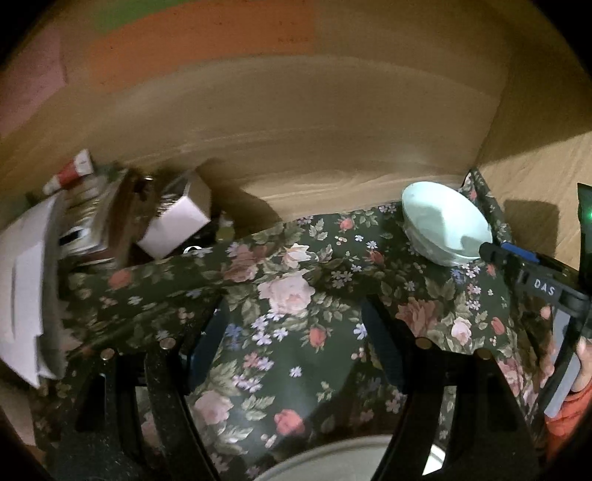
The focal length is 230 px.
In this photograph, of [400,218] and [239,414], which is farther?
[400,218]

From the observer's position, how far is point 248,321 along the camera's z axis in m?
0.206

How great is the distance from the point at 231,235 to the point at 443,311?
24.9cm

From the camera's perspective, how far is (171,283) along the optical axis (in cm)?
16.9

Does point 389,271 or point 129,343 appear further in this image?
point 389,271

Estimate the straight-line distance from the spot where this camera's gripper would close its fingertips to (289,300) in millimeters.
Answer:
96

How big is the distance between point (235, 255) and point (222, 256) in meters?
0.014

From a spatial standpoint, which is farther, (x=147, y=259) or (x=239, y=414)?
(x=147, y=259)

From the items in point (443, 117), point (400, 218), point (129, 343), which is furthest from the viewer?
point (400, 218)

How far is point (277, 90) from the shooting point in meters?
0.176

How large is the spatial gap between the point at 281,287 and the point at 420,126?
263 mm

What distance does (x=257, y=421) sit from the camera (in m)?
0.148

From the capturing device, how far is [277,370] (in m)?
0.180

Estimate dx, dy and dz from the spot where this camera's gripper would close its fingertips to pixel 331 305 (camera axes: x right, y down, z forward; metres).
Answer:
(0.036, 0.033, 0.092)

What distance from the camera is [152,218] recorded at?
16.2cm

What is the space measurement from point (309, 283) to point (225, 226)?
105 mm

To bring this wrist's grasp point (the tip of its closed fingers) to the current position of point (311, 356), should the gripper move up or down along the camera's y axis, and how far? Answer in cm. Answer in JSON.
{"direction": "down", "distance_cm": 7.4}

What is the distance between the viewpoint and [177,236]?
0.181m

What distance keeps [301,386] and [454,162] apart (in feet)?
1.263

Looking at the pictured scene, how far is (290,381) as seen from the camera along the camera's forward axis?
17.3 cm

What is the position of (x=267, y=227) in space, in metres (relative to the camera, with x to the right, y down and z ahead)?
(-0.039, -0.015, 0.307)

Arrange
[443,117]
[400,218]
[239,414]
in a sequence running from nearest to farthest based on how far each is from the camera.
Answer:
1. [239,414]
2. [443,117]
3. [400,218]

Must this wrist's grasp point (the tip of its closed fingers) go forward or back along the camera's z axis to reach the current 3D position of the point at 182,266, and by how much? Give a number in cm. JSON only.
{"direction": "forward", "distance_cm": 4.2}

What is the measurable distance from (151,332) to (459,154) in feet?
1.612

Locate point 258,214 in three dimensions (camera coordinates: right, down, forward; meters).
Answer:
(-0.048, -0.031, 0.290)

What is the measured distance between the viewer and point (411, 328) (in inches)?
8.06

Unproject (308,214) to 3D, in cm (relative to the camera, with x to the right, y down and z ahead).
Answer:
(1.7, -3.2, 30.9)
